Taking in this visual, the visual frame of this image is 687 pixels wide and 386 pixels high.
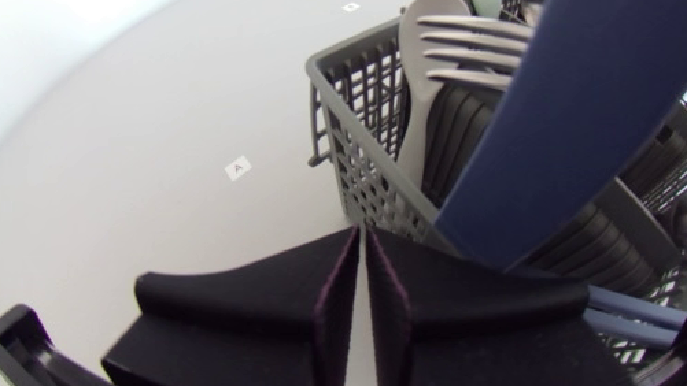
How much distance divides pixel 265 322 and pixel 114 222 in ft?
0.777

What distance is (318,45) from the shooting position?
0.921 ft

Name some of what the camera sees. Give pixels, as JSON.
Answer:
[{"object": "basket", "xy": [368, 174]}]

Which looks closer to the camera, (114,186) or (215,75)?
(114,186)

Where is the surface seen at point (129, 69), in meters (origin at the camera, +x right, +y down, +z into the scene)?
(-0.271, -0.142, 0.298)

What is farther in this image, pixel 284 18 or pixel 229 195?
pixel 284 18

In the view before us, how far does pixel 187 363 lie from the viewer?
3.8cm

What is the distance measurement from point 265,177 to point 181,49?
0.223 metres

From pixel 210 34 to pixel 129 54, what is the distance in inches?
5.23

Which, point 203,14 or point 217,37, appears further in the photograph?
point 203,14

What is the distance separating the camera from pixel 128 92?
0.907ft

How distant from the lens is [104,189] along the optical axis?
0.218 m

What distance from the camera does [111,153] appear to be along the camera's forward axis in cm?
23.6

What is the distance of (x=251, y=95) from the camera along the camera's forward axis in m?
0.254

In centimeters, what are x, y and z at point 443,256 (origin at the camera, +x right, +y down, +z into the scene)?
(2.2, 1.5, 6.7)

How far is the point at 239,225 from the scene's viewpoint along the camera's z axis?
19.8 cm

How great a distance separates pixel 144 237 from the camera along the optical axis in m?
0.196

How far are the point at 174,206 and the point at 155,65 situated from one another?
0.203 m
